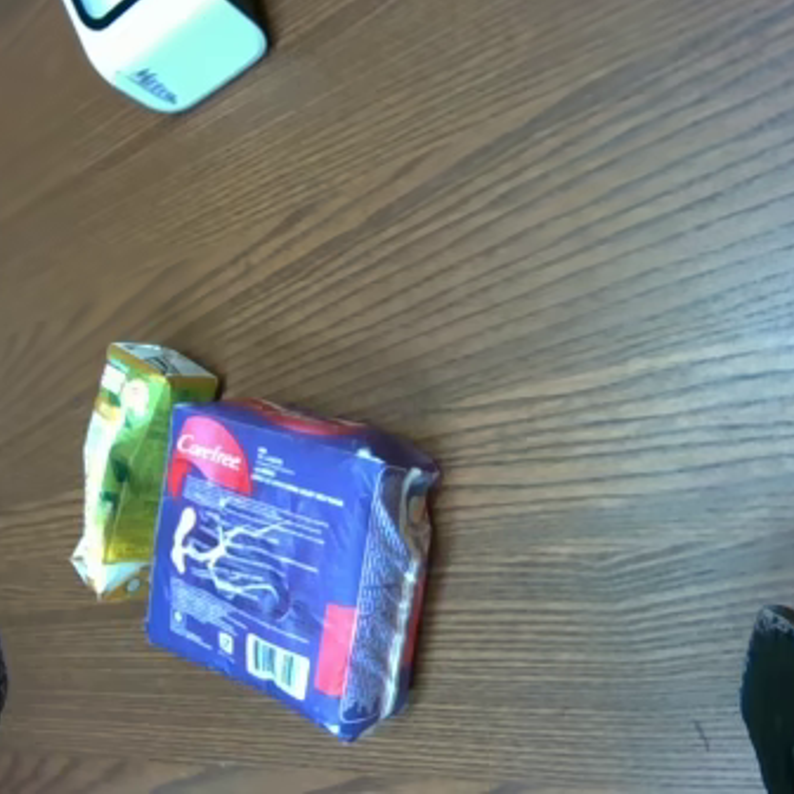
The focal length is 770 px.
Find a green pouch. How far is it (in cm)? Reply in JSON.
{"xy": [131, 464], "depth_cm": 40.6}
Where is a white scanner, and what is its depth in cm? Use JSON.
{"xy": [152, 1], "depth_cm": 39.0}
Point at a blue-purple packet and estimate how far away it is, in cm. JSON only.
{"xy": [282, 563], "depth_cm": 31.9}
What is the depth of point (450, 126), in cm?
36.0
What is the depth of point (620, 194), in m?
0.314
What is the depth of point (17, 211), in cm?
55.5
